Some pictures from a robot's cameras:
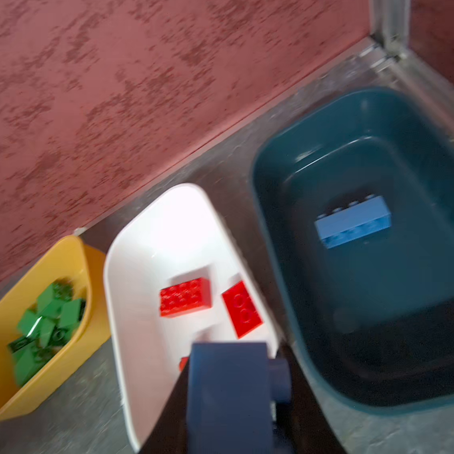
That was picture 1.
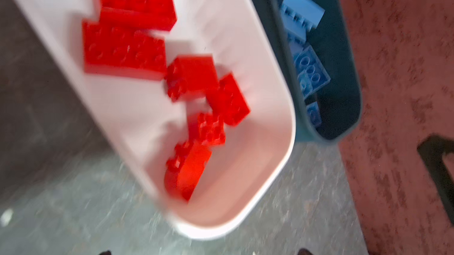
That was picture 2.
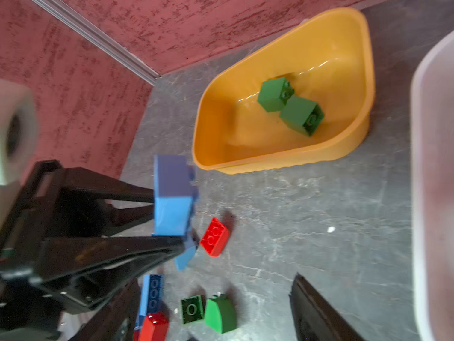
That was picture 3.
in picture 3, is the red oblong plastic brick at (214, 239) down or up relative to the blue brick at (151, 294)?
up
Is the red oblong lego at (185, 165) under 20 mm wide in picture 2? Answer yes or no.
no
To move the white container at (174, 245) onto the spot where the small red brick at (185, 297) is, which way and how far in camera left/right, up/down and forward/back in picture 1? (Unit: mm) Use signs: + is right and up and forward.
(26, -49, -60)
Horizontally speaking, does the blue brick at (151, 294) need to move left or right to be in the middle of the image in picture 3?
right
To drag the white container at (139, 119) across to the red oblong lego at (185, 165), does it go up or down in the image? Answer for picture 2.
down
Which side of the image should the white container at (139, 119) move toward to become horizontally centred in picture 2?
right
